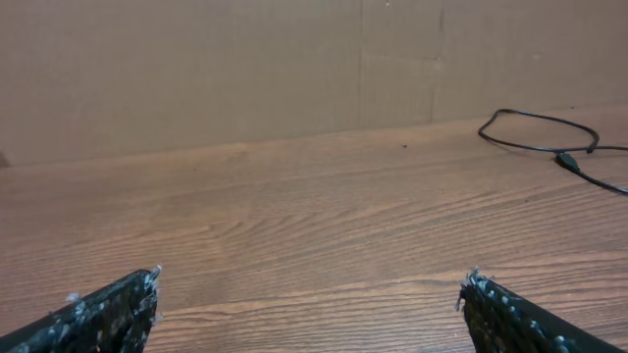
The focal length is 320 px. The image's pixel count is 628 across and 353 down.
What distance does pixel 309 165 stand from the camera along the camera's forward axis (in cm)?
52.4

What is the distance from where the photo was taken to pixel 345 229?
1.235 feet

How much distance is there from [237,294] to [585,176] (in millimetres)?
478

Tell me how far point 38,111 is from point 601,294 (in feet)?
2.723

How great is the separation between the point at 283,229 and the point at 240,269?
72 mm

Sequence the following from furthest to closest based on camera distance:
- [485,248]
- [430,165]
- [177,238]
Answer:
[430,165] → [177,238] → [485,248]

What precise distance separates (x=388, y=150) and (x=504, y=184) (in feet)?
0.611

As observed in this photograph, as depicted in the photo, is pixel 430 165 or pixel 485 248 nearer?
pixel 485 248

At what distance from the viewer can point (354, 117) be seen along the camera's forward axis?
2.062 ft

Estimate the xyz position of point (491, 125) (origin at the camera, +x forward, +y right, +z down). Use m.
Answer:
(0.616, 0.342, -0.101)

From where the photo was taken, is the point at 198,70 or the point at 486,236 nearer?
the point at 486,236

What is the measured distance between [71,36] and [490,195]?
68.5 cm

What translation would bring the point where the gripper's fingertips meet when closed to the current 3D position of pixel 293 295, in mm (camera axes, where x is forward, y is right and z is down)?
(204, -19, 78)

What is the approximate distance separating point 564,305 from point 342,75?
0.465 meters

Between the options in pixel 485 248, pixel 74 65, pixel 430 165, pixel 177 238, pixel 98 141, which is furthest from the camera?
pixel 98 141

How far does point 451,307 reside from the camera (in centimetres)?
27.7

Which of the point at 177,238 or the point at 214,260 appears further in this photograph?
the point at 177,238

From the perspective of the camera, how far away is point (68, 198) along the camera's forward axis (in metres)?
0.483

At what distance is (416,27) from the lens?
0.563 meters

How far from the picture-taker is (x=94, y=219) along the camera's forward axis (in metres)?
0.431

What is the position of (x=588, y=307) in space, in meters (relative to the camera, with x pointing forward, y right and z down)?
(0.268, 0.232, 0.111)

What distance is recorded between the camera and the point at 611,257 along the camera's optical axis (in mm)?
312

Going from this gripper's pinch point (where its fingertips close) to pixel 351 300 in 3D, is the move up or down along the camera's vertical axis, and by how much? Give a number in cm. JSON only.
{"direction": "down", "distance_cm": 7.9}

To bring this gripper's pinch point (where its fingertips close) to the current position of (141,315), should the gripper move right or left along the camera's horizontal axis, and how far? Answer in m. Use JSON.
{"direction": "left", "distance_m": 0.047}

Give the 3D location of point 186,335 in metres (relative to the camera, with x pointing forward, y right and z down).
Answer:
(0.271, -0.110, 0.136)

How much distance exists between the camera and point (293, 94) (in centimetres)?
59.5

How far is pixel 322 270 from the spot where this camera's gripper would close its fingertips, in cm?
23.8
